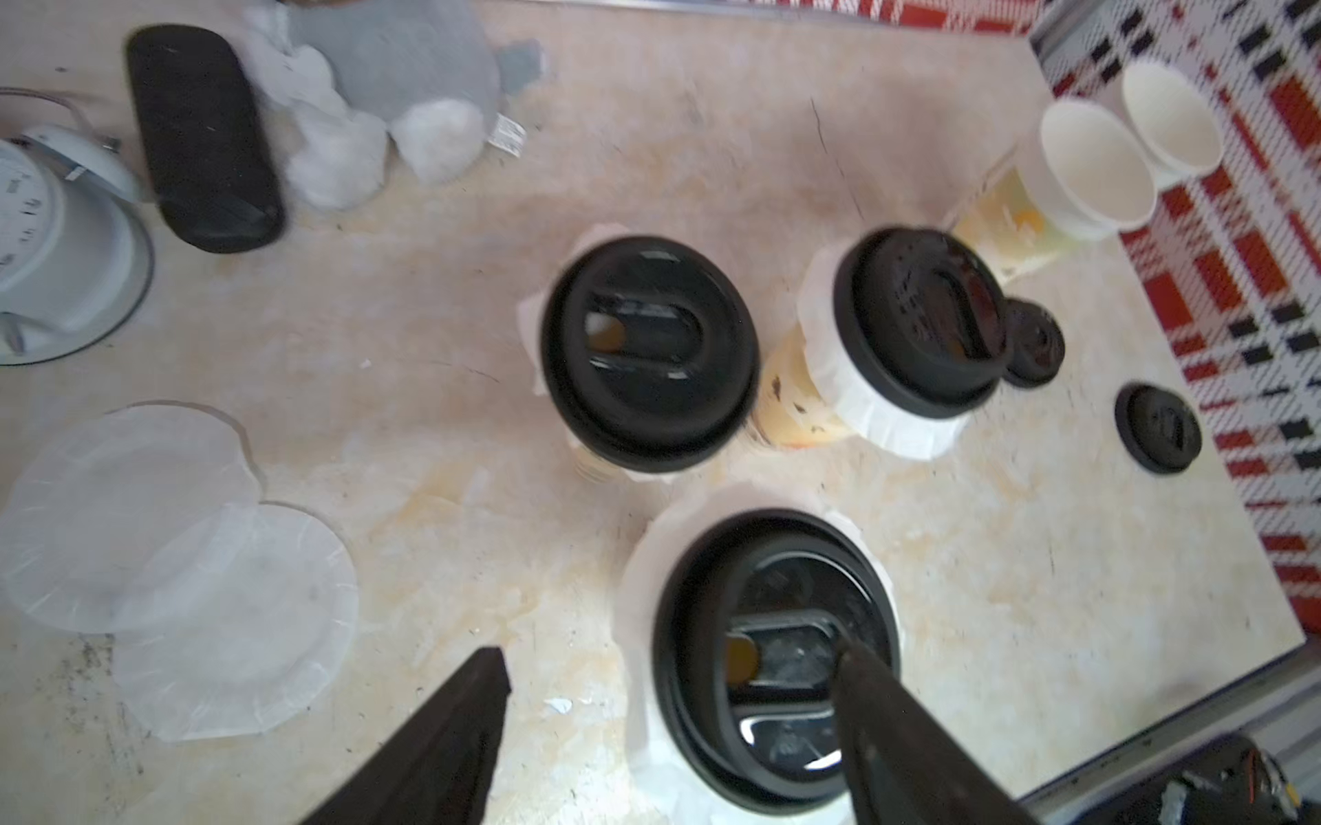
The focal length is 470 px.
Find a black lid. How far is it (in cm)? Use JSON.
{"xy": [653, 379], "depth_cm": 16.4}
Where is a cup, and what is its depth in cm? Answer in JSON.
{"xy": [1070, 187], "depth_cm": 28.3}
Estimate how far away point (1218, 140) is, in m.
0.325
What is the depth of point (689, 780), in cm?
14.4
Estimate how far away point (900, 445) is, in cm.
20.1
